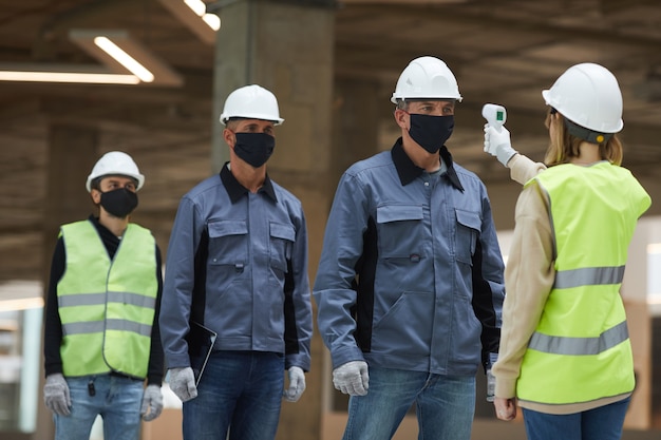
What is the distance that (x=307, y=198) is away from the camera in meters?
12.0

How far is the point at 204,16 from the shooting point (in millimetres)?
11963

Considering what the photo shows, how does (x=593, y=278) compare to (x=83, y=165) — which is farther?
(x=83, y=165)

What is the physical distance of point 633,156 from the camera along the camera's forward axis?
28.2 meters

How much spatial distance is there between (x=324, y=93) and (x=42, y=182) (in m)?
23.9

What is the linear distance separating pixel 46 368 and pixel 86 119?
19.1 metres

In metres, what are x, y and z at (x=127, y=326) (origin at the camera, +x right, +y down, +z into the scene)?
(-0.91, 0.48, 7.83)

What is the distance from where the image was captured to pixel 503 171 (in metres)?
29.5

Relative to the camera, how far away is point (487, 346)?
5.93 metres

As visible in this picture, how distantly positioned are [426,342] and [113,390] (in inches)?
94.3

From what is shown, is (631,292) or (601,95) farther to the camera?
(631,292)

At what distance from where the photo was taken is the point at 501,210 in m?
28.1

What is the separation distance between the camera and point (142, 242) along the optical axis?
8015 millimetres

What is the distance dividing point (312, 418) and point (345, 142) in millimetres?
10400

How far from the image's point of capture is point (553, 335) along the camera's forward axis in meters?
4.68

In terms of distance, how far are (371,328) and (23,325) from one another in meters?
46.2

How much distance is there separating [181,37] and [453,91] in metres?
15.1

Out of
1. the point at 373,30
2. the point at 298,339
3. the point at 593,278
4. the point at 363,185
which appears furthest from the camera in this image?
the point at 373,30

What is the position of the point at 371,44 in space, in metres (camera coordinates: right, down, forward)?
(0.49, -2.11, 21.00)

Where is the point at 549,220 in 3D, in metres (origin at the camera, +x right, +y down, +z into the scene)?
(0.59, 0.00, 4.72)

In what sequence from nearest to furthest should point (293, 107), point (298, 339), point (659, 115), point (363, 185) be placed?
point (363, 185) → point (298, 339) → point (293, 107) → point (659, 115)

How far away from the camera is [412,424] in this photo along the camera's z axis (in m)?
19.2

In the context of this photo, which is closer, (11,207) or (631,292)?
(631,292)
